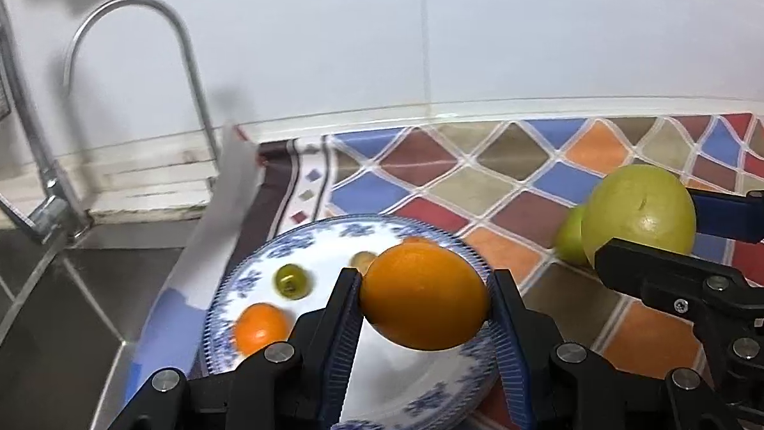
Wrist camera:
Query: What gripper opening do I need for the orange?
Result: 3.9 cm.
Query: Could you tell me how far apart the orange at pixel column 424, row 297 and the blue plate at pixel column 429, row 423 really are?
Result: 13.0 cm.
Query: distance camera the orange
Result: 10.6 cm.
